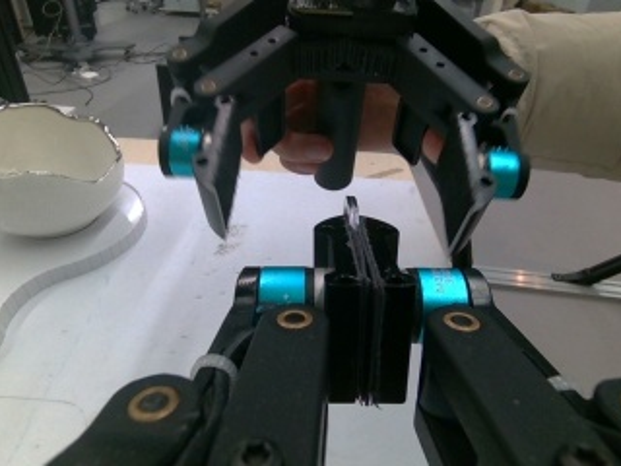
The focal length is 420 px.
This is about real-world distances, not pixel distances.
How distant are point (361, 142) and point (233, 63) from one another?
114 millimetres

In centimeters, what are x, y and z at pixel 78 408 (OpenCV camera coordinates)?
(-14.6, 11.0, 26.1)

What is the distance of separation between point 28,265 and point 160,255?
10.5 centimetres

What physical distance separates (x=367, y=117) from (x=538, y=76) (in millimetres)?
107

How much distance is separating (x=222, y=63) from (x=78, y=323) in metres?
0.247

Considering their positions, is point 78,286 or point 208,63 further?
point 78,286

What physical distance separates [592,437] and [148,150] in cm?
61.1

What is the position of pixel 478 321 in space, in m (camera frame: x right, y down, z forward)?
(0.028, 0.015, 0.071)

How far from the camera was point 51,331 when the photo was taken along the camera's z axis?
309 millimetres

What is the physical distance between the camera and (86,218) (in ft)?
1.172

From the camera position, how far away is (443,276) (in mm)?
86

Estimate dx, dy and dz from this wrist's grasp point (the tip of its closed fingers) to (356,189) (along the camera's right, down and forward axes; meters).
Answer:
(0.048, -0.062, 0.423)

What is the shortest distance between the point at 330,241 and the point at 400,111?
0.127m

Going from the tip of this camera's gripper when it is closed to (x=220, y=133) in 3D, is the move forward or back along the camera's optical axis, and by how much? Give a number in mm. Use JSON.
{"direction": "forward", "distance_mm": 33}

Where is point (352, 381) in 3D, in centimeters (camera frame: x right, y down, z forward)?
(0.8, 3.0, 8.4)

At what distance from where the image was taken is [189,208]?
45.9cm

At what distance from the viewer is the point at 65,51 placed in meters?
3.107

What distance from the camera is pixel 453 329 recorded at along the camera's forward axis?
0.227 feet

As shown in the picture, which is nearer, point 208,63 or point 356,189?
point 208,63

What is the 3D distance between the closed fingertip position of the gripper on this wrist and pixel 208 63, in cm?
10.1

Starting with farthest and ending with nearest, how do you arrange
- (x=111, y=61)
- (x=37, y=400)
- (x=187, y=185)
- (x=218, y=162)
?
(x=111, y=61)
(x=187, y=185)
(x=37, y=400)
(x=218, y=162)

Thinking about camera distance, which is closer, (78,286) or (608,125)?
(608,125)

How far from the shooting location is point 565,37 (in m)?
0.250

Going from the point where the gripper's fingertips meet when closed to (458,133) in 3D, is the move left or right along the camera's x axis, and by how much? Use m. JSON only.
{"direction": "right", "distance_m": 0.044}

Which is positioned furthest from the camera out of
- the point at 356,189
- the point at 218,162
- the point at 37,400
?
the point at 356,189

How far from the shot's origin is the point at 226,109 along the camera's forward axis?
148 millimetres

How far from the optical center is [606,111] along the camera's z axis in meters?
0.258
